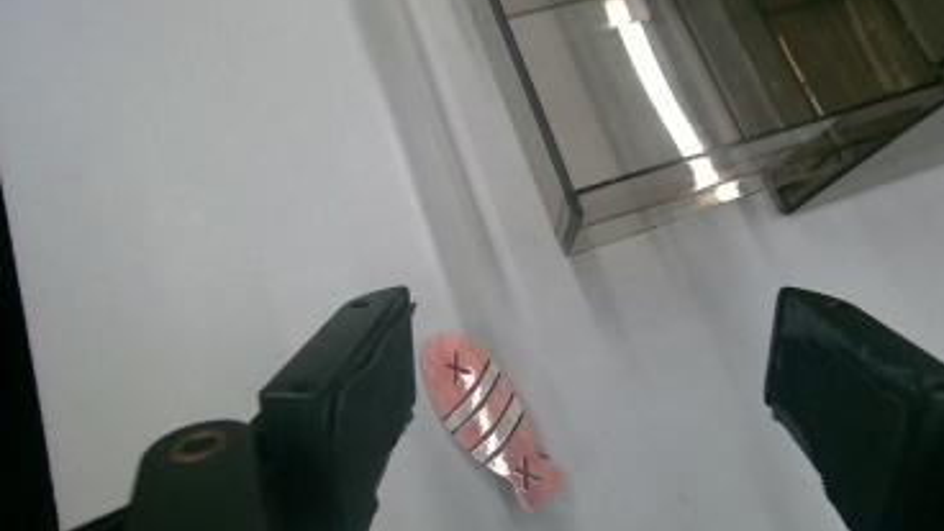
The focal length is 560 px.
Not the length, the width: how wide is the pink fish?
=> 21 millimetres
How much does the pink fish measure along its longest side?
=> 56 millimetres
